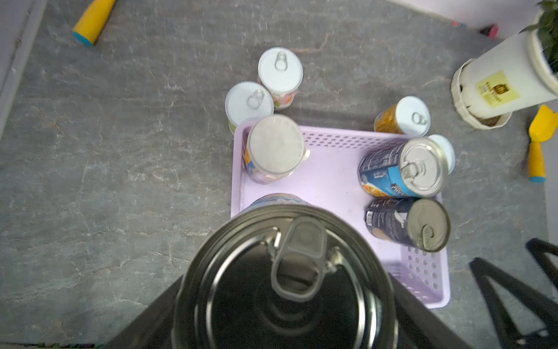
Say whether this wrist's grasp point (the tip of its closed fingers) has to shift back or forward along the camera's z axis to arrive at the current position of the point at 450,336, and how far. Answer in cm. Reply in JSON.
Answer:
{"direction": "back", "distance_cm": 4.1}

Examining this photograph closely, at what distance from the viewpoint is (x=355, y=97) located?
1.364ft

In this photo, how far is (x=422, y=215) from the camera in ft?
0.942

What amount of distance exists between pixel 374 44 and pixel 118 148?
1.789ft

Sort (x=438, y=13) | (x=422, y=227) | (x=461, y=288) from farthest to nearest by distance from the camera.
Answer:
1. (x=438, y=13)
2. (x=461, y=288)
3. (x=422, y=227)

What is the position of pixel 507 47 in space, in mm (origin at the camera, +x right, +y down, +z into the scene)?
(420, -216, 362)

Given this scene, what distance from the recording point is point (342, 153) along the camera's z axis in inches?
15.37

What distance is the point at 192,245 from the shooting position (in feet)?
1.060

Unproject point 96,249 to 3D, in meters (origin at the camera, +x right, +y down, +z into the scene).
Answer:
(-0.282, 0.111, 0.297)

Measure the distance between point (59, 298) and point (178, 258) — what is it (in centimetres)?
16.4

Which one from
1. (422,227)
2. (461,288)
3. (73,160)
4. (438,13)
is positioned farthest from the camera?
(438,13)

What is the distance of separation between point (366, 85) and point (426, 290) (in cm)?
37.8

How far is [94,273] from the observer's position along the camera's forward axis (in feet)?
0.963

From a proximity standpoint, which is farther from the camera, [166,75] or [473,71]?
[473,71]

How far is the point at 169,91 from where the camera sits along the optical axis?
34.5 centimetres

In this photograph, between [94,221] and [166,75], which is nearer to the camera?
[94,221]

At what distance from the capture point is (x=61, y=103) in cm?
31.2

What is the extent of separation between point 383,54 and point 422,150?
0.264m

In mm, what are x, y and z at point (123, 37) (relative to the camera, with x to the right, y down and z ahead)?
(-276, -220, 341)

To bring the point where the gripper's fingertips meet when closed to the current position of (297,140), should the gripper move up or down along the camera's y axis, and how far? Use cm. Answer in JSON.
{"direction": "up", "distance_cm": 8.5}

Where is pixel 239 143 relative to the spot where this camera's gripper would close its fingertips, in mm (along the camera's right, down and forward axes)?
(-58, -88, 179)

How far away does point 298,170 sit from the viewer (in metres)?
0.370

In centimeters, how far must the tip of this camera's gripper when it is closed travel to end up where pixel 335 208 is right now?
29.9

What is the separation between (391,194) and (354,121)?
158 mm

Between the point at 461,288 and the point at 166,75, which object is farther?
the point at 461,288

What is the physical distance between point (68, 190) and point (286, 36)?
1.492 feet

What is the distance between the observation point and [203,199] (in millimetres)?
335
